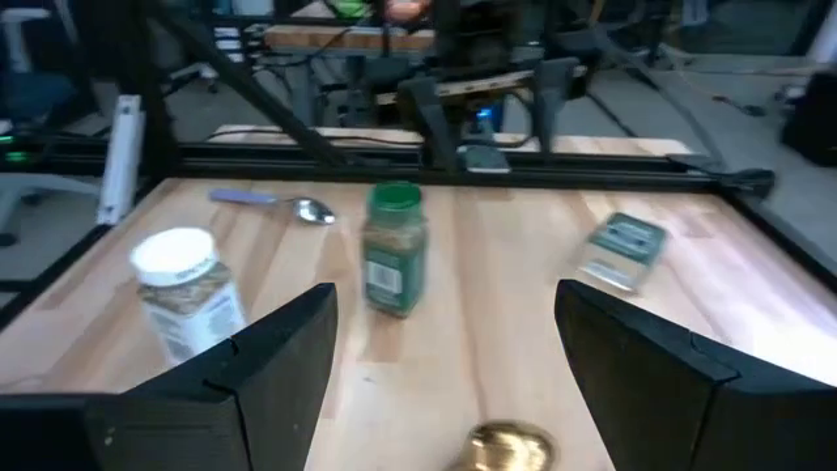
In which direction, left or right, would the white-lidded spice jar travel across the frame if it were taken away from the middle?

Left

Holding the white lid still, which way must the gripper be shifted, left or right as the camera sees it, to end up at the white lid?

Left

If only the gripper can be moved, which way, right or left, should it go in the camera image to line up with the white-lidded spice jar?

Left

